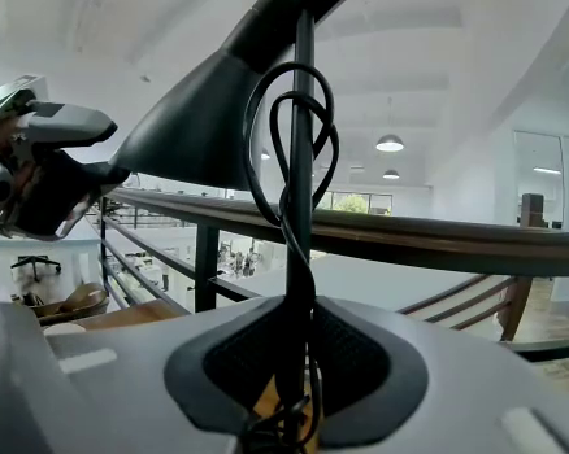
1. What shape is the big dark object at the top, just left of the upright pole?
A cone that widens downward
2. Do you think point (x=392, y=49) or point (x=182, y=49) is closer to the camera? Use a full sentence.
Checking point (x=392, y=49) against point (x=182, y=49), the one with less depth is point (x=392, y=49).
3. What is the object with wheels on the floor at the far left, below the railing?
It is an office chair.
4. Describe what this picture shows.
A close view of a dark upright pole with a black cord looped around it, in front of a railing in a bright white indoor space.
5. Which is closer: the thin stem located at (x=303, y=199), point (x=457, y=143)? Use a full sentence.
In this photo, of the thin stem located at (x=303, y=199) and point (x=457, y=143), the one closer to the camera is the thin stem located at (x=303, y=199).
